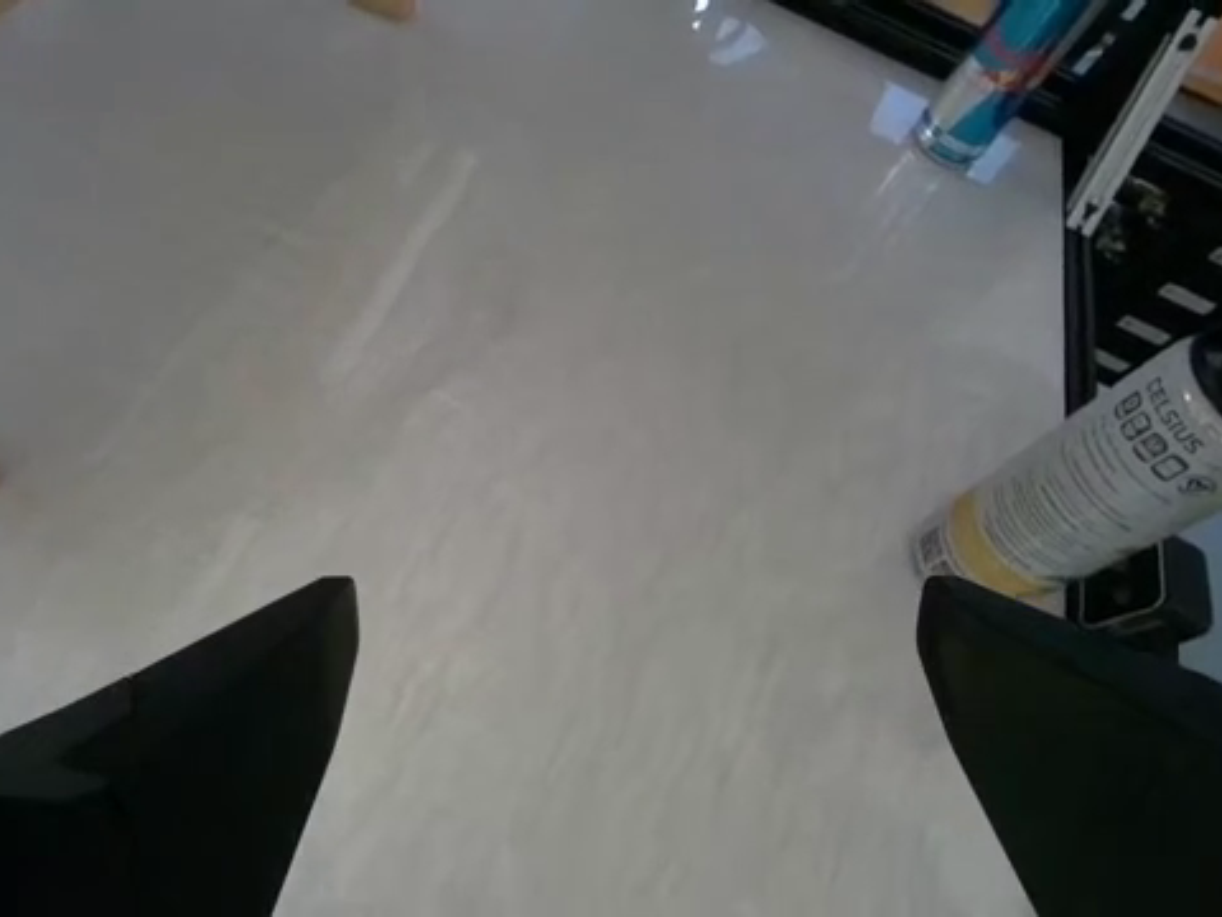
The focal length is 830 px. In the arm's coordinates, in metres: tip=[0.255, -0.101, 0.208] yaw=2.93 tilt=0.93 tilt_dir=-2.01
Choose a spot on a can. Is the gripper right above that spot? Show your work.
Can: at (1213, 424)
Going straight down, the gripper lands at: (407, 834)
Offset right in the picture ≈ 0.227 m
Offset up in the picture ≈ 0.110 m
Picture right, in the arm's axes = (cos(yaw), sin(yaw)) = (cos(2.93), sin(2.93)) = (-0.978, 0.210)
Picture up, in the arm's axes = (-sin(yaw), cos(yaw)) = (-0.210, -0.978)
Move = offset right * picture right + offset up * picture up = 0.227 * (-0.978, 0.210) + 0.110 * (-0.210, -0.978) = (-0.245, -0.060) m
New position = tip + move = (0.255, -0.101) + (-0.245, -0.060) = (0.010, -0.161) m
Distance to move = sqrt((-0.245)^2 + (-0.060)^2) = 0.252 m
Lined up (within 0.02 m)? 0.252 >= 0.02, so no
